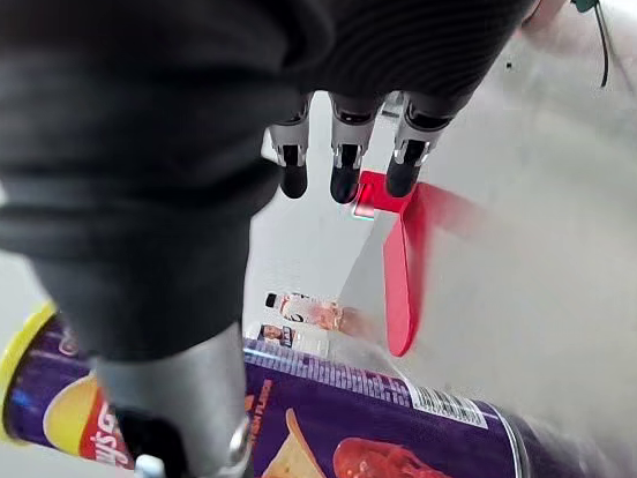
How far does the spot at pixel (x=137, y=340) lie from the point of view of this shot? About 6 centimetres from the camera.
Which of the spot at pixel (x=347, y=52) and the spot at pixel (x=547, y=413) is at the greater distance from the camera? The spot at pixel (x=547, y=413) is further.
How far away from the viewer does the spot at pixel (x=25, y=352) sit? About 12 centimetres from the camera.
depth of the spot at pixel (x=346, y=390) The camera is 15 centimetres from the spot at pixel (x=346, y=390).
